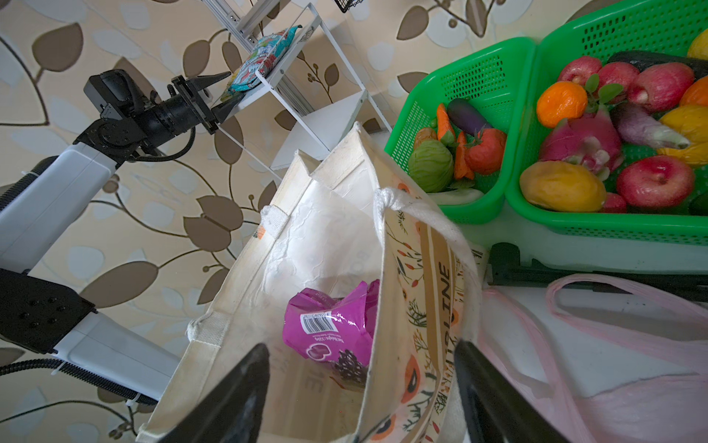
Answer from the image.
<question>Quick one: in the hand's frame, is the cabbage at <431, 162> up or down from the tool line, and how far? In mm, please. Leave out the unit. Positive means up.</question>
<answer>-34</answer>
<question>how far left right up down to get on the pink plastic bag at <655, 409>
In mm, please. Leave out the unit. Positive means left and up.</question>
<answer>(-280, -174)</answer>
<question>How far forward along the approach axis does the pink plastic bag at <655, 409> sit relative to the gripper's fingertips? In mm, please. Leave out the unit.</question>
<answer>67</answer>
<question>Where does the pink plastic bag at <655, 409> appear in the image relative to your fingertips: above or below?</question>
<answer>below</answer>
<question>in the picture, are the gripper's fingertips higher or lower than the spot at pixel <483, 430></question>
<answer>higher</answer>
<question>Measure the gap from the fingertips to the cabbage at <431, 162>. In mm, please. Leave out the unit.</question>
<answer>401</answer>
